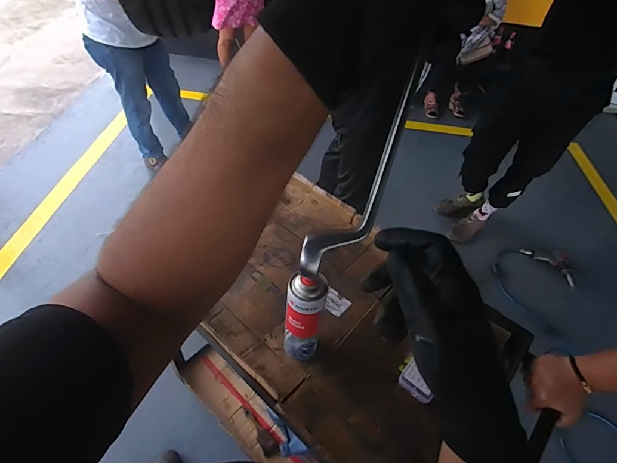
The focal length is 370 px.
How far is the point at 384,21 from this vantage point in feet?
0.567

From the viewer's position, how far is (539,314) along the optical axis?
170.7cm

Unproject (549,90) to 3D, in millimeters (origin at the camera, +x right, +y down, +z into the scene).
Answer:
(997, -583, 1525)

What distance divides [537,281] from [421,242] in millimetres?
1925

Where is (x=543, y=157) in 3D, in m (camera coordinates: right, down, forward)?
(1.040, -0.326, 1.635)

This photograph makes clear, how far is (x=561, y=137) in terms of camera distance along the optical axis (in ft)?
5.134

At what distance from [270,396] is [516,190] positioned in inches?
64.19

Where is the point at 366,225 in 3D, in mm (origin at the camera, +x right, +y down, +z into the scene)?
(27, -3, 176)

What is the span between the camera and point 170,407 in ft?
4.323

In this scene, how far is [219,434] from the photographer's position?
1.286 m

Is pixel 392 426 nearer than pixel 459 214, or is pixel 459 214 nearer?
pixel 392 426

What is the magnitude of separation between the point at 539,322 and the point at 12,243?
8.424 feet

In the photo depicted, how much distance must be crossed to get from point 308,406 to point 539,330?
4.808 feet

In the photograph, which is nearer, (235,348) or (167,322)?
(167,322)

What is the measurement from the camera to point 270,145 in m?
0.214

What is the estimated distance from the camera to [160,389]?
132.7 cm

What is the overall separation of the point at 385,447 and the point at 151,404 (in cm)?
101.2

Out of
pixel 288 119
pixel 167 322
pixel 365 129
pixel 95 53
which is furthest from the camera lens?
pixel 95 53

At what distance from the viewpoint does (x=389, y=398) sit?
698mm

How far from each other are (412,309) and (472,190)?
5.989 ft

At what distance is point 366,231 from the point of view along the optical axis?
176mm

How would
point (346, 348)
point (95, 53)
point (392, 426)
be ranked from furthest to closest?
point (95, 53) → point (346, 348) → point (392, 426)

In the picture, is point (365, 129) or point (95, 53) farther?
point (95, 53)
